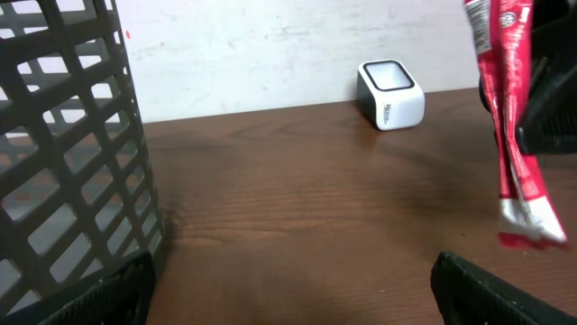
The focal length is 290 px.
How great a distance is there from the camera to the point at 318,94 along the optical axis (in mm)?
610

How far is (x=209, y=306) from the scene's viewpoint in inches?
10.20

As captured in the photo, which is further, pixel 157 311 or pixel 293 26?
pixel 293 26

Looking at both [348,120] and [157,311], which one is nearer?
[157,311]

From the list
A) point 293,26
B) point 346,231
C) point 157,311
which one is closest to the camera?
point 157,311

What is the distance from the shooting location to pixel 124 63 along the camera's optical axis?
0.200m

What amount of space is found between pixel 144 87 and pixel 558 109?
598mm

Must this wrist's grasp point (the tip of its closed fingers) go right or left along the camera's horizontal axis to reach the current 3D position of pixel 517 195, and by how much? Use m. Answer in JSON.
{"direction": "right", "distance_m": 0.124}

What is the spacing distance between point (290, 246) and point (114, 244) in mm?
168

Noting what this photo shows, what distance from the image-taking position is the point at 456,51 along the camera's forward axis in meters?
0.598

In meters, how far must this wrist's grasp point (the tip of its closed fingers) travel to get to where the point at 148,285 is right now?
0.047

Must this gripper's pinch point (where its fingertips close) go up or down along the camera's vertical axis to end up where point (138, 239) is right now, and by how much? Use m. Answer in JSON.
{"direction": "down", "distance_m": 0.026}

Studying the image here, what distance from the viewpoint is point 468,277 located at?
0.076 metres

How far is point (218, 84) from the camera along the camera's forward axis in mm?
575

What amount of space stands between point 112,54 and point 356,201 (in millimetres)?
289

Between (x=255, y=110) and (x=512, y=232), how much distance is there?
0.513 metres

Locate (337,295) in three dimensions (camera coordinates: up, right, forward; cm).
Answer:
(-11.9, 4.2, 26.2)

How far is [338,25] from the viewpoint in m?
0.544

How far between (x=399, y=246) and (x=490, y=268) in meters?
0.083

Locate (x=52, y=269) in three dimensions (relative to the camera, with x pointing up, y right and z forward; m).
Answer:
(-0.057, -0.127, 0.154)

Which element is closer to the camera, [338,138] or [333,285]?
[333,285]

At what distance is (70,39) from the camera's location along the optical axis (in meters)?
0.150

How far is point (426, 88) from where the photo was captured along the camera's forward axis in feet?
2.085

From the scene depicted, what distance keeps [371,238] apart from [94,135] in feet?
0.877

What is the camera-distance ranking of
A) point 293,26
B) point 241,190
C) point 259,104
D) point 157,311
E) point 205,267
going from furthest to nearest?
1. point 259,104
2. point 293,26
3. point 241,190
4. point 205,267
5. point 157,311

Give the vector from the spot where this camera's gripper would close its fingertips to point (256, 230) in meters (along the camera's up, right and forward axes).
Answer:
(-0.043, -0.038, 0.238)

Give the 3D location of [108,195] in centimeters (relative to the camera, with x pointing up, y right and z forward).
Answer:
(-2.1, -11.6, 18.6)
